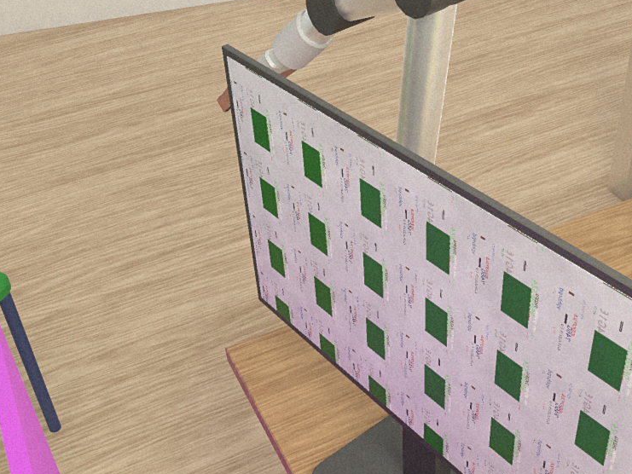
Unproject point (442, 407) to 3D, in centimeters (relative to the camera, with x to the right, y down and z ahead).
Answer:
(12.9, 17.5, 91.0)

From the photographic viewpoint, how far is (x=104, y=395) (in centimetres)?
217.3

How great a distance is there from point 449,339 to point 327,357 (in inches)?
10.79

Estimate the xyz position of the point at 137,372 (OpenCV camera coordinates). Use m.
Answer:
(-0.446, 0.338, 2.227)

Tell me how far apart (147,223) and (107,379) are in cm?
63.3

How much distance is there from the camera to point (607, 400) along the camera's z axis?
2.269ft

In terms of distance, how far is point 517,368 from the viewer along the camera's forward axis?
77.2 centimetres

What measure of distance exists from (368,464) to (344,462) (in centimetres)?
3.0

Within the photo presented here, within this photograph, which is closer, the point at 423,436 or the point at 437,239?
the point at 437,239

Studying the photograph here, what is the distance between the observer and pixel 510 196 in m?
2.691

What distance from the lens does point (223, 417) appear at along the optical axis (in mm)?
2094

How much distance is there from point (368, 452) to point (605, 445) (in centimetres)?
44.1

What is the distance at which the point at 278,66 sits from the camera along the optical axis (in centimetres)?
131.7

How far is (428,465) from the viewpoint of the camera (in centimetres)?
101.5

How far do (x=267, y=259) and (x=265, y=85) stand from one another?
265mm

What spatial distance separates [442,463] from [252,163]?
0.405 m

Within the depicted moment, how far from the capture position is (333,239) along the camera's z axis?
0.939 metres

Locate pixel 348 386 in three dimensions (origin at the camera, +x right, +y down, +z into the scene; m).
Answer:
(0.044, 0.205, 1.214)

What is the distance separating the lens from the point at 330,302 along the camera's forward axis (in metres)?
1.012
